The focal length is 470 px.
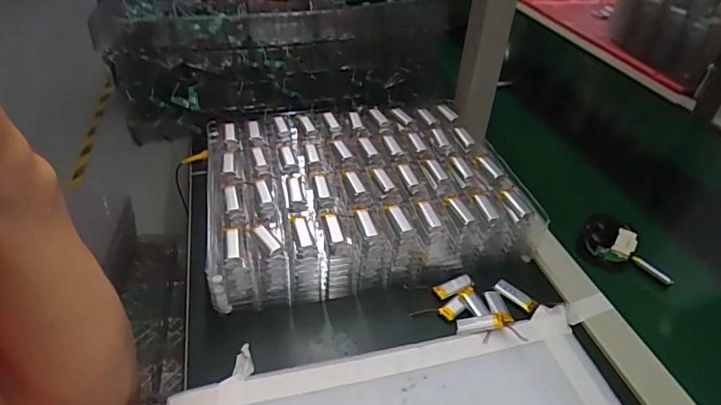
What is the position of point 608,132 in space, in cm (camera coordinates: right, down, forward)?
(53.9, -15.2, 102.3)

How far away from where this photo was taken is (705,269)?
1.084m

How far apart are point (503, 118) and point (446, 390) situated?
666mm

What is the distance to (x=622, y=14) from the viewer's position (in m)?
1.022

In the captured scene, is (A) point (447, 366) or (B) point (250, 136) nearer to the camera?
(A) point (447, 366)

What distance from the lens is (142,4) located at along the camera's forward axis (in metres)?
0.653

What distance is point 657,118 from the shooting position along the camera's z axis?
886mm

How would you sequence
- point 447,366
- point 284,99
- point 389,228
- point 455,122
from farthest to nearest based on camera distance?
point 284,99
point 455,122
point 389,228
point 447,366

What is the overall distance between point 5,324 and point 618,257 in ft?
1.719

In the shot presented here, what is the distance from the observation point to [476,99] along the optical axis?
1.888 ft

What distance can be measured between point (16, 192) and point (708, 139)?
3.134 ft

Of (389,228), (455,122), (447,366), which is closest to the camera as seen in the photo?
(447,366)

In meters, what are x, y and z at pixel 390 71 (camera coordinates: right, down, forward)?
(0.044, -0.195, 0.698)

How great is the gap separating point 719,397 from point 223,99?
1488 mm

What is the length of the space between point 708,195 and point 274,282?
90.5 centimetres

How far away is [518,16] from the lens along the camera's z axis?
3.629ft

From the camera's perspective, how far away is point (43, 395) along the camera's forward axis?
0.245m

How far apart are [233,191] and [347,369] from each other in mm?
205

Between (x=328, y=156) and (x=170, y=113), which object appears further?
(x=170, y=113)

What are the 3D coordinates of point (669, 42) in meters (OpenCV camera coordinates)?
(0.596, -0.308, 0.906)

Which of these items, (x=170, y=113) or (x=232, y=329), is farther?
(x=170, y=113)

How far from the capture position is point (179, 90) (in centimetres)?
61.6

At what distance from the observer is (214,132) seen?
0.583 metres
